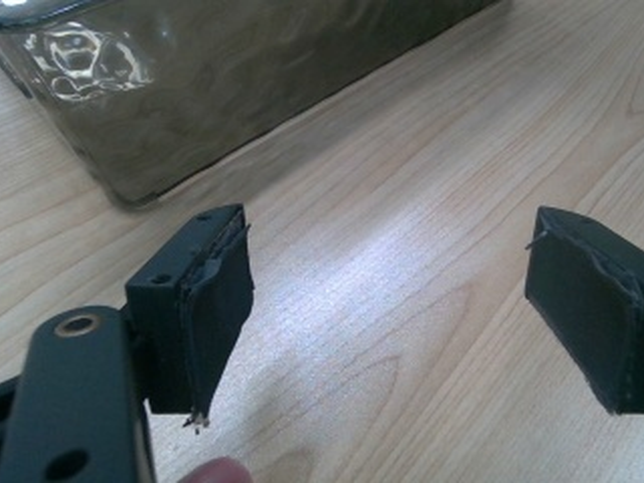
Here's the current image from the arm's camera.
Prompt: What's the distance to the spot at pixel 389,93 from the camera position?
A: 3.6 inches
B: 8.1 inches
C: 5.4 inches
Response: B

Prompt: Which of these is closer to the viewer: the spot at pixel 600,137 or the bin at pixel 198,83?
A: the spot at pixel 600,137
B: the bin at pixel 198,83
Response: B

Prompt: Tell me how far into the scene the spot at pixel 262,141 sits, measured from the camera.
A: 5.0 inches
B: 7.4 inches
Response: B

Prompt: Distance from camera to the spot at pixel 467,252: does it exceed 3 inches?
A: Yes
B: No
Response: A

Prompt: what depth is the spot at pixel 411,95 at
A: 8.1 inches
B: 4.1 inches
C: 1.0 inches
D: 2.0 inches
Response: A

